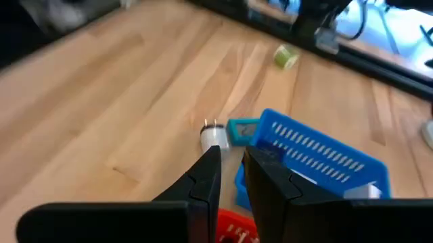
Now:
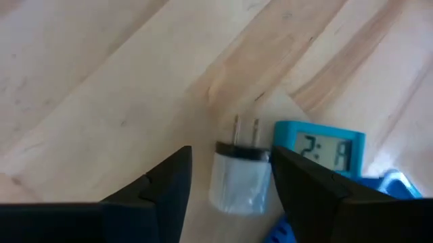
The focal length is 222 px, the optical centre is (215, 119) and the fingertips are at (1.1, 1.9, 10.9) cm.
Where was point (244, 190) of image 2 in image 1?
[214, 140]
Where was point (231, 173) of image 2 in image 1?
[206, 135]
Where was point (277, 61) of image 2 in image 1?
[218, 101]
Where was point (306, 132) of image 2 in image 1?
[240, 123]
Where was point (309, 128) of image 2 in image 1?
[241, 121]
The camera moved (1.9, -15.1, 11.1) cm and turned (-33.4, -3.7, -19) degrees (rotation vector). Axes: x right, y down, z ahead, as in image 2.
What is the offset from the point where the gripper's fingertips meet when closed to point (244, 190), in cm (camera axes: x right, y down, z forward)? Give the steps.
Match in image 1: (214, 140)
Lens distortion: small
With the camera's turn undone = (214, 140) rotated by (33.4, 3.7, 19) degrees = (245, 5)
Shift in y = 5 − 190 = -185 px
Pixels from centre = 5 − 119 = -114 px
Depth = (focal length × move down − pixels from centre × move ahead) ÷ shift = (222 × (-15.1) − (-114) × 11.1) ÷ (-185) = (-3352.2 − (-1265.4)) ÷ (-185) = -2086.8 ÷ (-185) = 11.3 cm
Right of the camera = (x − centre x) × depth ÷ focal length = (244 − 215) × 11.3 ÷ 222 = 1.5 cm
Down from the camera = (y − centre y) × depth ÷ focal length = (190 − 119) × 11.3 ÷ 222 = 3.6 cm
From the fingertips = (right, down, depth) − fingertips = (1.5, 3.6, 11.3) − (1.1, 1.9, 10.9) = (0.4, 1.7, 0.4) cm
Between the fingers? maybe
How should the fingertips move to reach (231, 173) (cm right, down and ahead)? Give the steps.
Match in image 1: (206, 135)
Lens distortion: small
With the camera's turn undone = (206, 135) rotated by (33.4, 3.7, 19) degrees = (239, -5)
Shift in y = -5 − 173 = -178 px
Pixels from centre = -5 − 119 = -124 px
Depth = (focal length × move down − pixels from centre × move ahead) ÷ shift = (222 × (-15.1) − (-124) × 11.1) ÷ (-178) = (-3352.2 − (-1376.4)) ÷ (-178) = -1975.8 ÷ (-178) = 11.1 cm
Right of the camera = (x − centre x) × depth ÷ focal length = (231 − 215) × 11.1 ÷ 222 = 0.8 cm
Down from the camera = (y − centre y) × depth ÷ focal length = (173 − 119) × 11.1 ÷ 222 = 2.7 cm
From the fingertips = (right, down, depth) − fingertips = (0.8, 2.7, 11.1) − (1.1, 1.9, 10.9) = (-0.3, 0.8, 0.2) cm
Between the fingers? yes
